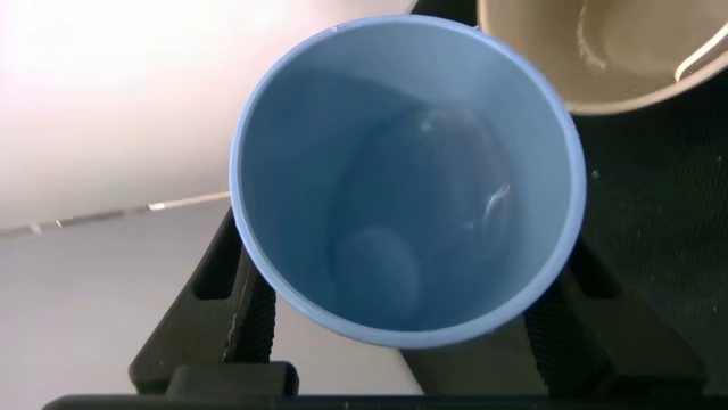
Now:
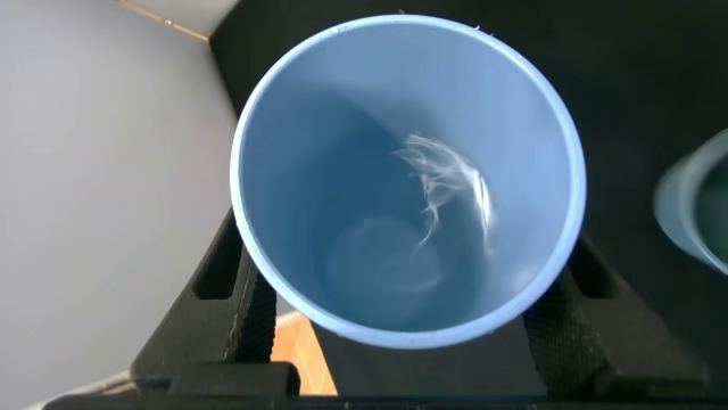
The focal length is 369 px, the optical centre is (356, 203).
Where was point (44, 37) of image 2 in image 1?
[143, 305]
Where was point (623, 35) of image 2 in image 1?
out of view
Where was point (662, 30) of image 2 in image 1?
out of view
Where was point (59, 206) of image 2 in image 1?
out of view
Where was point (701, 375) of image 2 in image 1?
on the gripper
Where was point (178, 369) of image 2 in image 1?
on the gripper
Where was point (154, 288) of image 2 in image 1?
out of view
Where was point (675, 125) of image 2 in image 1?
out of view
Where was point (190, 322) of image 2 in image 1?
on the gripper
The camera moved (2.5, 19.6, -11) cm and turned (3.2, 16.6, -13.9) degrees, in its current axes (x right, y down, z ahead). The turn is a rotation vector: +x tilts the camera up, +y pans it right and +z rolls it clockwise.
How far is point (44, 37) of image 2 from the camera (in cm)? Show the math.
Match in image 1: (143, 305)
Lens distortion: small
Without the rotation = (143, 305) rotated by (-3.2, -16.6, 13.9) degrees = (-68, 273)
Parallax in y = 273 - 37 = 236 px
Pixels from centre = 273 - 203 = 70 px
Depth = (focal length * move down - pixels from centre * move ahead) / parallax = (369 * 19.6 - 70 * (-11)) / 236 = (7232.4 - (-770)) / 236 = 8002.4 / 236 = 33.9 cm
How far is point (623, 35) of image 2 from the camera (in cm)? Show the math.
Match in image 1: out of view, so can't triangulate
Depth by eye ≈ 25.2 cm
